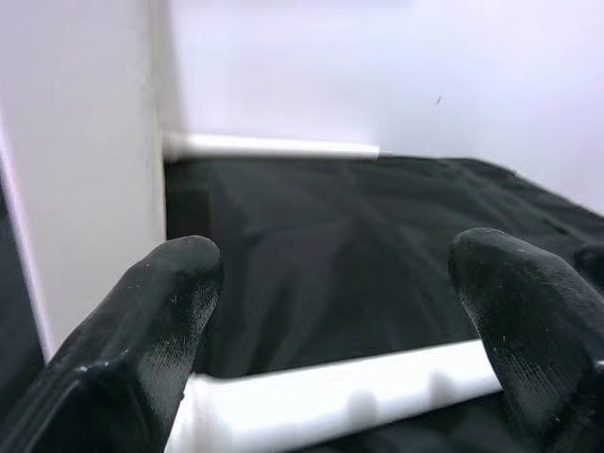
Q: distance from camera to the point at <349, 298>? Report lengths in cm. Return JSON.
A: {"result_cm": 29.3}
Q: distance from camera to the point at <544, 385>? Report lengths in cm. Return JSON.
A: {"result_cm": 6.5}
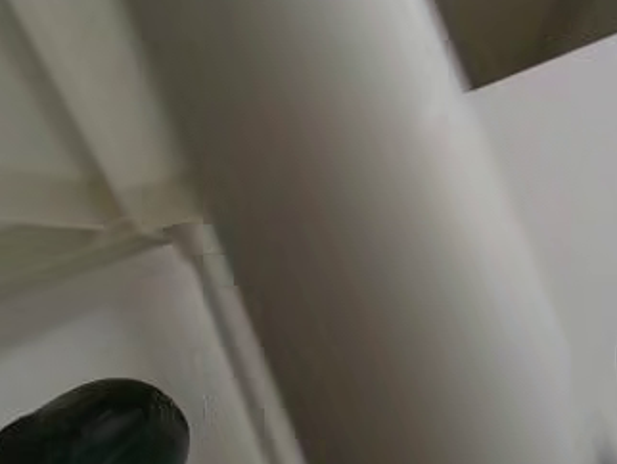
Q: distance from camera to the raised leg located at <326, 298>? Report lengths in cm. Return JSON.
A: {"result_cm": 7.6}
Q: distance from camera to the point at <420, 372>? Report lengths in cm. Return JSON.
A: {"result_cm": 7.3}
